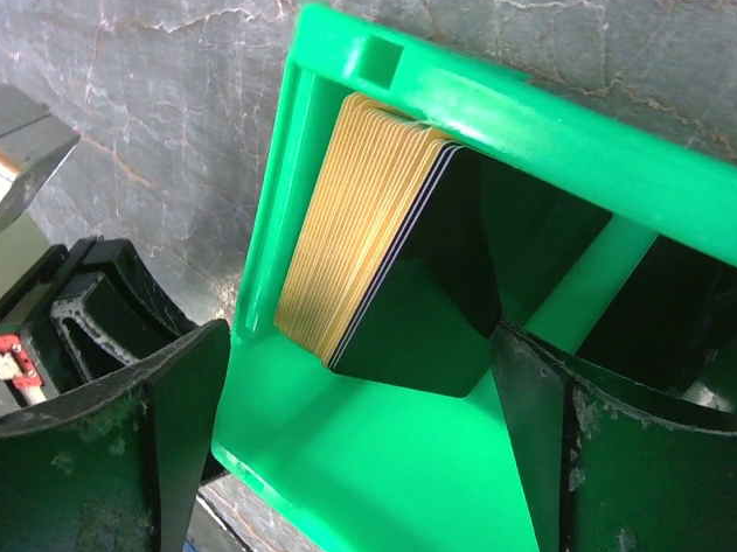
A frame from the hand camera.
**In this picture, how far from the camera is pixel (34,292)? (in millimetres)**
147

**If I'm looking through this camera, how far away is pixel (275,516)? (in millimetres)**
273

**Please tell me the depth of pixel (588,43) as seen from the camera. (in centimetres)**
12.4

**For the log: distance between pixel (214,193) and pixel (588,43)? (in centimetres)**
16.2

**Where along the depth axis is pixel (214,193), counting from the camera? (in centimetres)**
21.4

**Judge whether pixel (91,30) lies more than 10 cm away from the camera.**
yes

